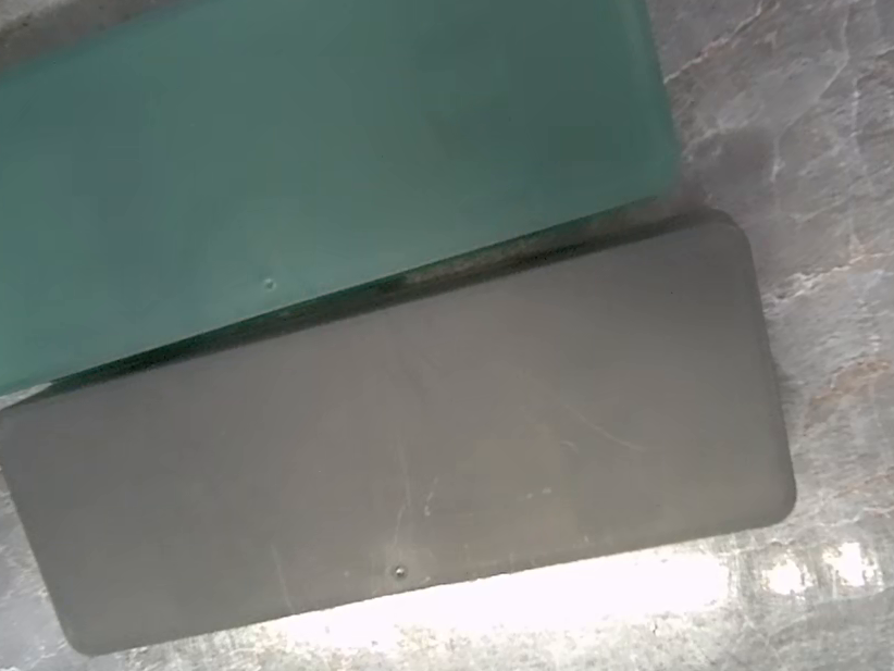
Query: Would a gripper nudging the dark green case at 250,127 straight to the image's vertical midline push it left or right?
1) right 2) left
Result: 1
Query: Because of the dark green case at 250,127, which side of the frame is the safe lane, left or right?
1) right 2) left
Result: 1
